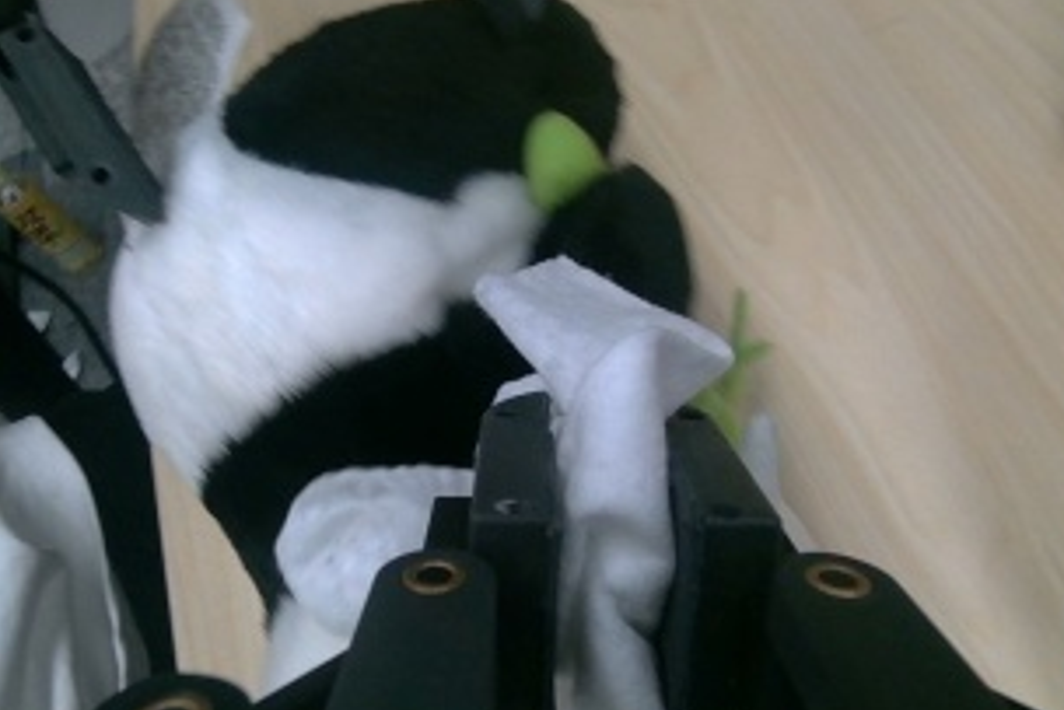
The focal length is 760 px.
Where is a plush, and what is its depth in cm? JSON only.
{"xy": [393, 173], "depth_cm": 13.5}
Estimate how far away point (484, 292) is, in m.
0.129
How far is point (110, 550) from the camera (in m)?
0.347
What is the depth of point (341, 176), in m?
0.135
